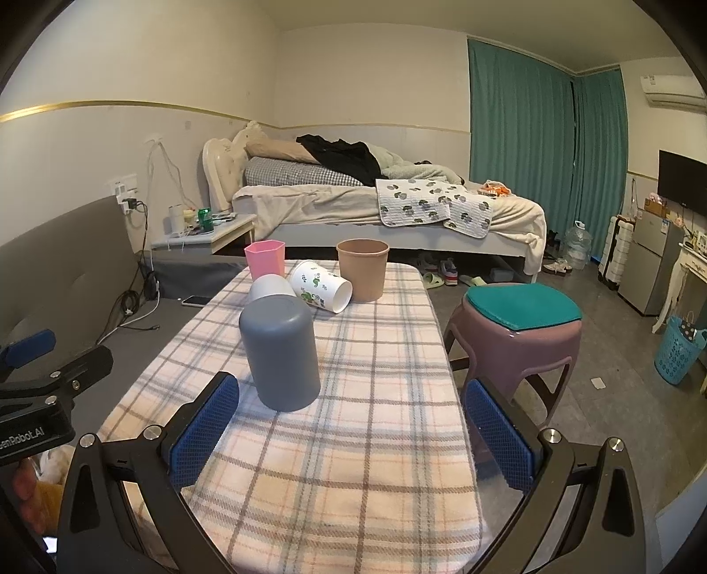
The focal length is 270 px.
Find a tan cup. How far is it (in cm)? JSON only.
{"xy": [363, 269], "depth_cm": 42.5}
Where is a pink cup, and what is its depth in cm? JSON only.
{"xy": [264, 258], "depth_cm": 41.3}
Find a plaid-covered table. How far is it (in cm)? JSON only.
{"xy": [354, 424], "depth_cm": 23.8}
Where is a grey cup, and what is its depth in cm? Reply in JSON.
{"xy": [281, 353], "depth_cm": 22.2}
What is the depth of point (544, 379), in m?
0.75
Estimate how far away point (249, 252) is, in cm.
41.1
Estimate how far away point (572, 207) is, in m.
2.54
